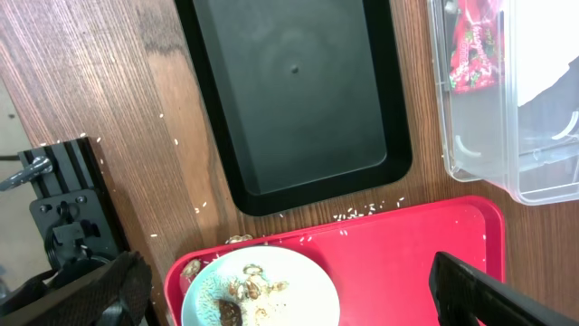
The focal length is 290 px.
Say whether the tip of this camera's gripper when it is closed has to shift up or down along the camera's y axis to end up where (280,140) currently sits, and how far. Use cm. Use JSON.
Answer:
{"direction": "up", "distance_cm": 5.9}

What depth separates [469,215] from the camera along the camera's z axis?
0.362 m

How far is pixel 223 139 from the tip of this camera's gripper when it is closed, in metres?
0.238

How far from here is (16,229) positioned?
31.6cm

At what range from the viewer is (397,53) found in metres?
0.313

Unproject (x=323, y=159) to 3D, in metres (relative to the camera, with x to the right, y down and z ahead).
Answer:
(0.037, -0.004, 0.333)

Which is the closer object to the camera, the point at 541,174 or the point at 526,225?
the point at 541,174

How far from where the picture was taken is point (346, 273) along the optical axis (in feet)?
1.194

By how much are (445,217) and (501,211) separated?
0.247ft

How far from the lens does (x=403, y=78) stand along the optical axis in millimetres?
323

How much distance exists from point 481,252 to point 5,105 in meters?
0.567

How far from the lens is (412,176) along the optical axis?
346 millimetres

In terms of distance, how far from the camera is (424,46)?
317mm

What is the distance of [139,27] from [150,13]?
0.018 m

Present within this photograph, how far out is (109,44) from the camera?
0.292 m

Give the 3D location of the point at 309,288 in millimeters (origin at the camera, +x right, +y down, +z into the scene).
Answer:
(23, 150, 353)

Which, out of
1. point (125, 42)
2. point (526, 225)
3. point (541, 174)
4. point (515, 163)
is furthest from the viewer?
point (526, 225)

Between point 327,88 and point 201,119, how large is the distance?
0.139 metres

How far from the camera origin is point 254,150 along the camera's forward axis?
1.062ft

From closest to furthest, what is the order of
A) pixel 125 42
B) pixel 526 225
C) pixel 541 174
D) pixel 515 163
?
pixel 515 163 → pixel 125 42 → pixel 541 174 → pixel 526 225

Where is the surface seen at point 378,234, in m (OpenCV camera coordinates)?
(0.107, 0.086, 0.357)

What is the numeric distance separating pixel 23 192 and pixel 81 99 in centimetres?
11.9

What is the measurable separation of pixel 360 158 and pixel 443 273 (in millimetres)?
254

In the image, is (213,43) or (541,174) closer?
(213,43)

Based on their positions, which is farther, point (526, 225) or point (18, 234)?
point (526, 225)

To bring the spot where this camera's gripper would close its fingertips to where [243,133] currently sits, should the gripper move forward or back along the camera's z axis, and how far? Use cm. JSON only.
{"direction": "forward", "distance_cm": 22.4}

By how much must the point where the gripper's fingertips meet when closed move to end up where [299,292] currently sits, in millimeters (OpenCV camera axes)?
(12, 123, 259)
